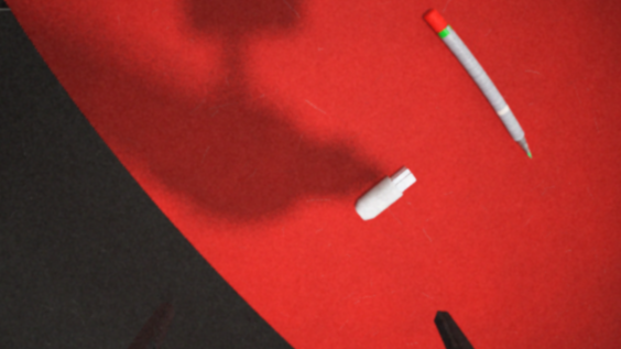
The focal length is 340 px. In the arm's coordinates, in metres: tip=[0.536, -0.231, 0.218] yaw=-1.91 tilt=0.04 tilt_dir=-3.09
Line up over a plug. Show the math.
Plug: at (383, 194)
Spot straight below the gripper: (299, 176)
Offset right in the picture ≈ 0.063 m
Offset up in the picture ≈ -0.006 m
Picture right, in the arm's axes = (cos(yaw), sin(yaw)) = (cos(-1.91), sin(-1.91)) = (-0.333, -0.943)
Picture up, in the arm's axes = (-sin(yaw), cos(yaw)) = (0.943, -0.333)
Move = offset right * picture right + offset up * picture up = 0.063 * (-0.333, -0.943) + (-0.006) * (0.943, -0.333) = (-0.027, -0.057) m
New position = tip + move = (0.536, -0.231) + (-0.027, -0.057) = (0.509, -0.288) m
Distance to move = sqrt((-0.027)^2 + (-0.057)^2) = 0.063 m
Lined up before moving (within 0.02 m)? 0.063 >= 0.02, so no
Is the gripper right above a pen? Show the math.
Pen: at (477, 75)
Spot straight below the gripper: (299, 176)
Offset right in the picture ≈ 0.125 m
Offset up in the picture ≈ 0.091 m
Picture right, in the arm's axes = (cos(yaw), sin(yaw)) = (cos(-1.91), sin(-1.91)) = (-0.333, -0.943)
Picture up, in the arm's axes = (-sin(yaw), cos(yaw)) = (0.943, -0.333)
Move = offset right * picture right + offset up * picture up = 0.125 * (-0.333, -0.943) + 0.091 * (0.943, -0.333) = (0.044, -0.148) m
New position = tip + move = (0.536, -0.231) + (0.044, -0.148) = (0.580, -0.379) m
Distance to move = sqrt(0.044^2 + (-0.148)^2) = 0.154 m
Lined up (within 0.02 m)? 0.154 >= 0.02, so no
